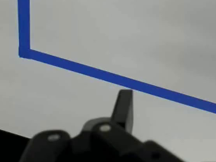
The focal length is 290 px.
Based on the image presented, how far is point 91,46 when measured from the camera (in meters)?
0.55

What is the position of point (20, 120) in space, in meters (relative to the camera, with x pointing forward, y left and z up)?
(0.729, 0.203, -0.093)

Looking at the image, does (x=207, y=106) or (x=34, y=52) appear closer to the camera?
(x=207, y=106)

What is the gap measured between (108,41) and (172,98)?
16.4cm

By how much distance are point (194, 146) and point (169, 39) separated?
254 mm

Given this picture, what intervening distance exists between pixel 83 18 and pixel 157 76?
0.17 m

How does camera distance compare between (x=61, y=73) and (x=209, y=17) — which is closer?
(x=209, y=17)

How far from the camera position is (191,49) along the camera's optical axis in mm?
483

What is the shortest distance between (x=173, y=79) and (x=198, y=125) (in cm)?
11.7

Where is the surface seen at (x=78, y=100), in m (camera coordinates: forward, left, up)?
(0.635, 0.061, -0.041)

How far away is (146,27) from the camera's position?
1.608 feet

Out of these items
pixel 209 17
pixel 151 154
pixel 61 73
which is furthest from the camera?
pixel 61 73

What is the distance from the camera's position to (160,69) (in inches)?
20.72

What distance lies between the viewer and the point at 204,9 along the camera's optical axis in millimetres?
439

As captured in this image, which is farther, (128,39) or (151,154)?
(128,39)

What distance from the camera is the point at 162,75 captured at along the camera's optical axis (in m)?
0.53

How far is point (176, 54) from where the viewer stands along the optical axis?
1.632 ft

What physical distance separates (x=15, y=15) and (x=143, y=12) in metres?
0.25

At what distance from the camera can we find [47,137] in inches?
4.39

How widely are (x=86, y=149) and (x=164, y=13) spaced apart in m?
0.39

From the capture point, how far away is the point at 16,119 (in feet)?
2.40

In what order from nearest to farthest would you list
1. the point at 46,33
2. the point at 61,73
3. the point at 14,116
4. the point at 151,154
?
1. the point at 151,154
2. the point at 46,33
3. the point at 61,73
4. the point at 14,116

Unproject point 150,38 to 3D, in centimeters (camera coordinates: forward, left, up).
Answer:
(49.9, -7.4, 7.5)
